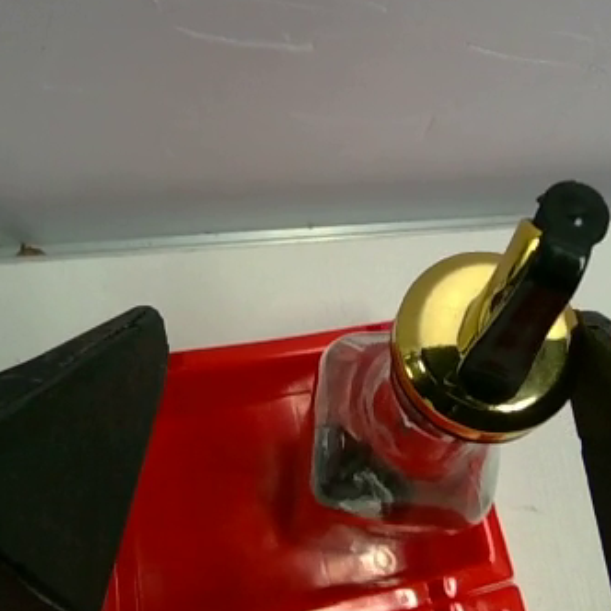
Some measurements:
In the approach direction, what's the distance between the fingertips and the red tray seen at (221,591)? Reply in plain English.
Measured along the approach axis, the fingertips are short of the red tray by 0.6 cm.
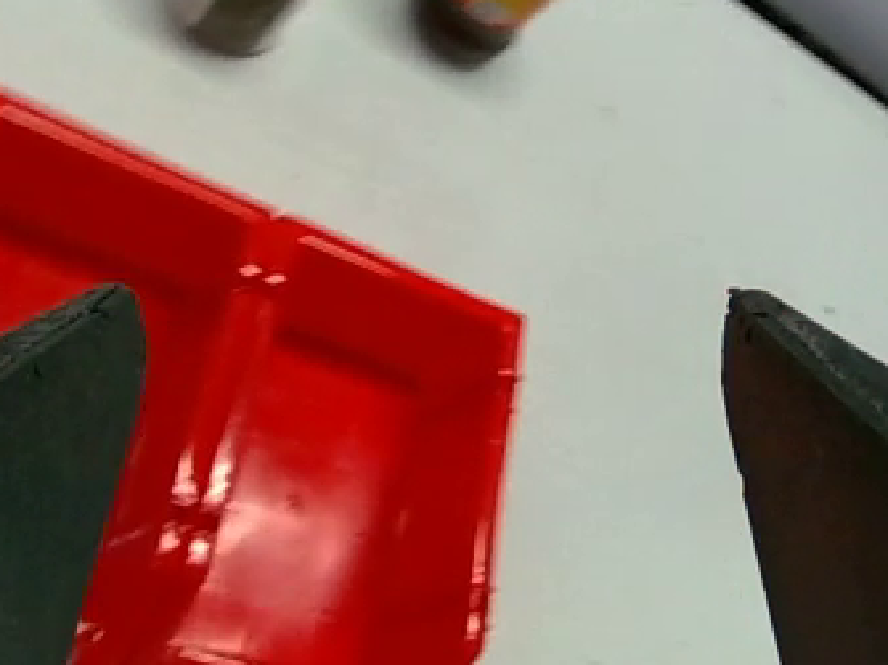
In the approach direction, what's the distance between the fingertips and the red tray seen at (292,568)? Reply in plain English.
Measured along the approach axis, the fingertips are short of the red tray by 7.2 cm.
